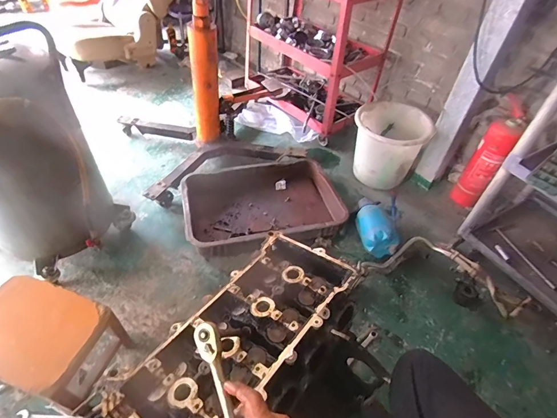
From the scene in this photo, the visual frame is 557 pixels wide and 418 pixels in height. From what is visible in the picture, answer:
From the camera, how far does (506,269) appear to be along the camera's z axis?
121.3 cm

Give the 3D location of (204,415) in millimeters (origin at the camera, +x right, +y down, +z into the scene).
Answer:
(-99, 276, 449)

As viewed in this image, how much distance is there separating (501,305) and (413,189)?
0.62 metres

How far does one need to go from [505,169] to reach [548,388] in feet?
2.20

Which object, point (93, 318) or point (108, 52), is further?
point (108, 52)

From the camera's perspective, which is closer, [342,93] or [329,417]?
[329,417]

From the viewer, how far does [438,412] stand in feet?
1.83

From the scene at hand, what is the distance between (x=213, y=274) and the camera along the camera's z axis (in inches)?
47.82

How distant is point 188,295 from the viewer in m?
1.12

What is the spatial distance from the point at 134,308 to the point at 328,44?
145.0 centimetres

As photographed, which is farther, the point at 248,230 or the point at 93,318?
the point at 248,230

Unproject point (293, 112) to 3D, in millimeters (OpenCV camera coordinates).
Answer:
(81, -515, 1786)

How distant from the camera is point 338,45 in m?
1.36

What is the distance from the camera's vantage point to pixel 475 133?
5.092 ft

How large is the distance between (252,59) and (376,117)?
3.101ft

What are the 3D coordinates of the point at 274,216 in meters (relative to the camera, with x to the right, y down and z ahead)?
(-0.018, 0.031, 1.439)

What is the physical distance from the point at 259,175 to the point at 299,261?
0.90 m

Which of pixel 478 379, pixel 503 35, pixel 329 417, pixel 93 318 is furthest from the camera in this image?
pixel 503 35

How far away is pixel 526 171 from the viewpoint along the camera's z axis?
3.362 ft

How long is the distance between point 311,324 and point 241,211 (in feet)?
2.92

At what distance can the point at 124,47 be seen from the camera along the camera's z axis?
213.8 cm

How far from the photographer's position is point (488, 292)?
1.13m

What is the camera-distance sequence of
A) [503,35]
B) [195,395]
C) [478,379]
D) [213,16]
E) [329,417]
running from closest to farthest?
[195,395] → [329,417] → [478,379] → [503,35] → [213,16]
